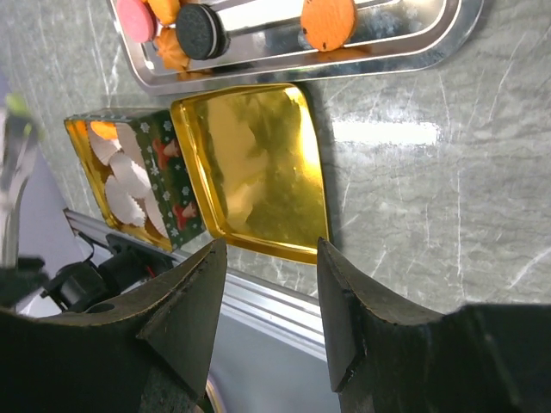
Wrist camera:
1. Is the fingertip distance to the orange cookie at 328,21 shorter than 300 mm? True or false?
true
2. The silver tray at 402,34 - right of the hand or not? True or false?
true
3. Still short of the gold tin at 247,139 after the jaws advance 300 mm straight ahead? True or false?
false
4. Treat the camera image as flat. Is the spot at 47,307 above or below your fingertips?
below
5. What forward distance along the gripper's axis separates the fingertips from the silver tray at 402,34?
approx. 141 mm
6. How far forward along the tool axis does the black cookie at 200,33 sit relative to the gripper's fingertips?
approx. 221 mm
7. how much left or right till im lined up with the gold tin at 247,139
left 31 mm
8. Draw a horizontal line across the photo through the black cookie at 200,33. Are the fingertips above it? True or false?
false
